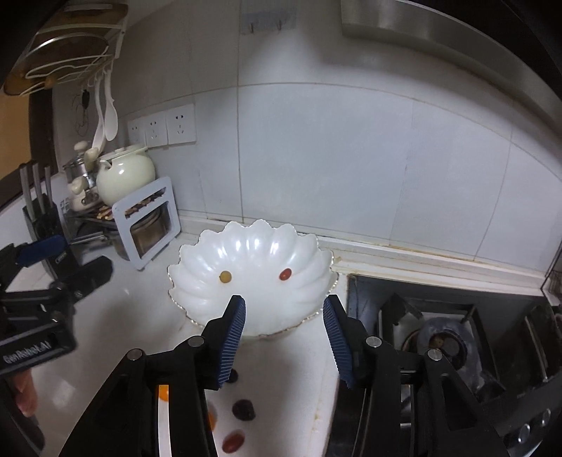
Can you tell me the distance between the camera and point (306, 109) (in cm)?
34.1

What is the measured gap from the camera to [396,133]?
319mm

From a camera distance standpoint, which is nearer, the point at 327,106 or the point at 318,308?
the point at 318,308

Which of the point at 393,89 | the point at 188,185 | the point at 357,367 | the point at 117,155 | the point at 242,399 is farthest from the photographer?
the point at 188,185

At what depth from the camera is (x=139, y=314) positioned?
0.319 m

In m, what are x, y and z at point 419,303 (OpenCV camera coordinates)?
(0.220, 0.100, 0.292)

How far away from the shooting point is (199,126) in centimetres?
40.4

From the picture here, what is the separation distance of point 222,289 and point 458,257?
0.540 m

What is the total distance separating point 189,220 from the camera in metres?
0.534

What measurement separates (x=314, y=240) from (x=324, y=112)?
0.808 ft

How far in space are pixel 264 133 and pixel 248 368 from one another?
0.407 meters

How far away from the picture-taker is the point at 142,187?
40.4cm

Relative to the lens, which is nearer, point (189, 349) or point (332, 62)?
point (189, 349)

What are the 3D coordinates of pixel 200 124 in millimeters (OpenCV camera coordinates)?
(-183, -257, 401)

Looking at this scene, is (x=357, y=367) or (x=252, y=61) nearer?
(x=357, y=367)

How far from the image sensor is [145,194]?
391 mm

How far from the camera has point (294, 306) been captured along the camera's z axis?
0.351 meters

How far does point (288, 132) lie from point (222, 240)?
254mm

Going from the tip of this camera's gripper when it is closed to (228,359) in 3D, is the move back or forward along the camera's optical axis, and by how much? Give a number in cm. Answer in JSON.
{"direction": "back", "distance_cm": 5.2}

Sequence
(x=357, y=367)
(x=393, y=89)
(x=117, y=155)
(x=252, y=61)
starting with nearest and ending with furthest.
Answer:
1. (x=357, y=367)
2. (x=393, y=89)
3. (x=252, y=61)
4. (x=117, y=155)

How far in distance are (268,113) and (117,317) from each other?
488mm

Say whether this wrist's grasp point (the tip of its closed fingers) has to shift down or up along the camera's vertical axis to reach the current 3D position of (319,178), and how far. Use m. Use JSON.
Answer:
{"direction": "up", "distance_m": 0.159}

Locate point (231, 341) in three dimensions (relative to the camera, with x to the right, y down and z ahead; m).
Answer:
(-0.023, 0.044, 0.086)

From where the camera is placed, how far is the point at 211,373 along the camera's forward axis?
0.209 ft

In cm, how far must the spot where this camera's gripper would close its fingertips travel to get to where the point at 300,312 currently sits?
21.3

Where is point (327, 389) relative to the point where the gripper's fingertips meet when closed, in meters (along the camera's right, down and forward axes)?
(0.056, 0.161, 0.107)

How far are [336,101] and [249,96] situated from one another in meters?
0.167
